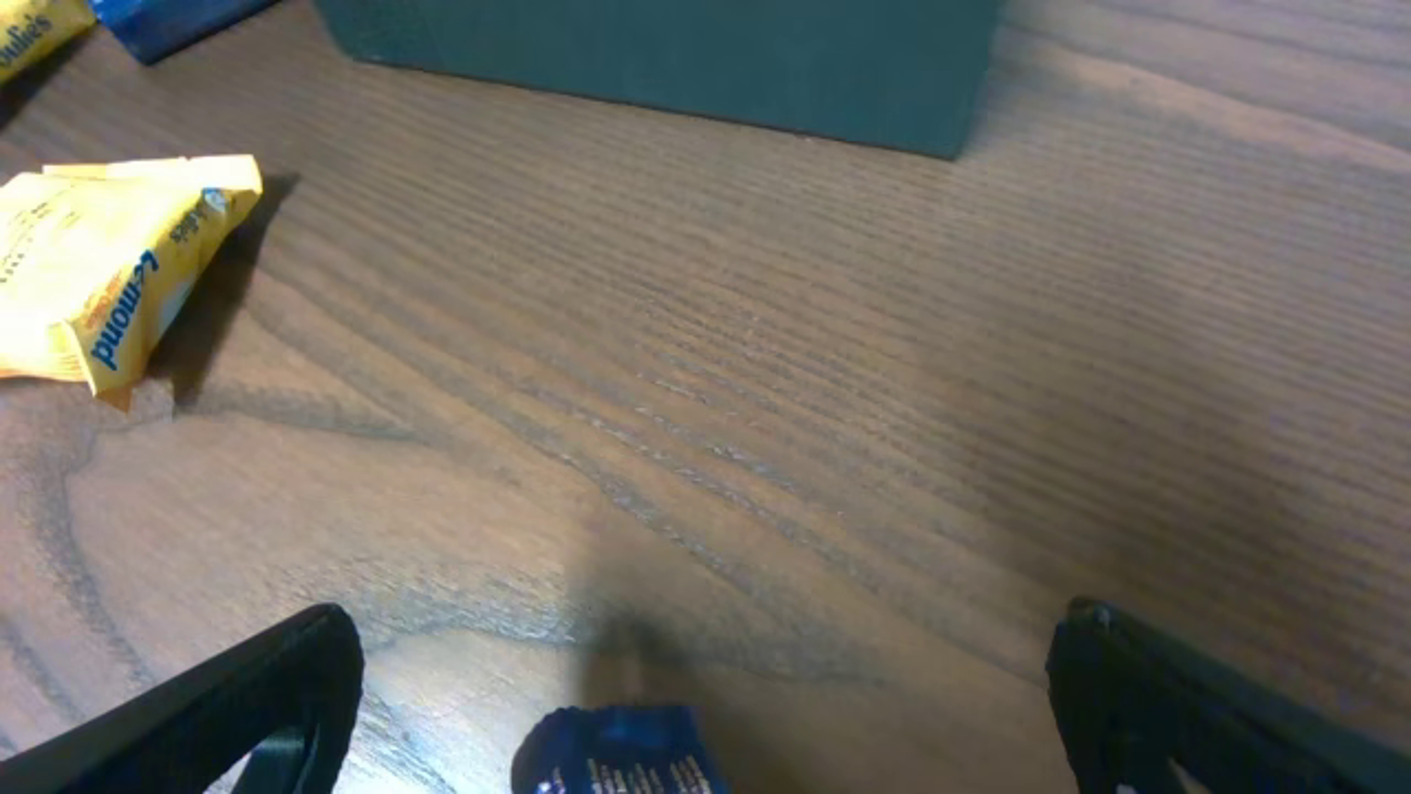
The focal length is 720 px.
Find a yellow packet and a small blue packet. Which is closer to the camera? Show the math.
Yellow packet: at (115, 230), depth ≈ 17.5 cm
Small blue packet: at (620, 748), depth ≈ 11.9 cm
Depths: 11.9 < 17.5
Closer to the camera: small blue packet
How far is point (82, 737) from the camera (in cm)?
6.1
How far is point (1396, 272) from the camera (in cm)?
17.6
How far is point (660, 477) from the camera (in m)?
0.162
